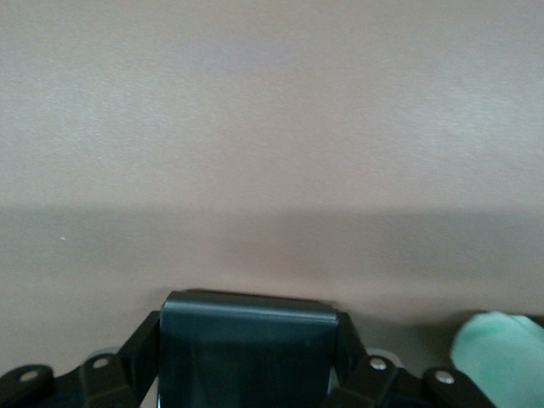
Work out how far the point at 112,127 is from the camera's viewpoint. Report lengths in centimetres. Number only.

14.2

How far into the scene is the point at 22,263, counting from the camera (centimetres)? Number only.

14.9

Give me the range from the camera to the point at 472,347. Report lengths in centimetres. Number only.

13.7

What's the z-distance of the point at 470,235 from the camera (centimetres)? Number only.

14.4

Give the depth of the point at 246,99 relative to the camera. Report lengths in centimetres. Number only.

14.0

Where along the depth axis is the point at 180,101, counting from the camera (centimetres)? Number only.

14.1

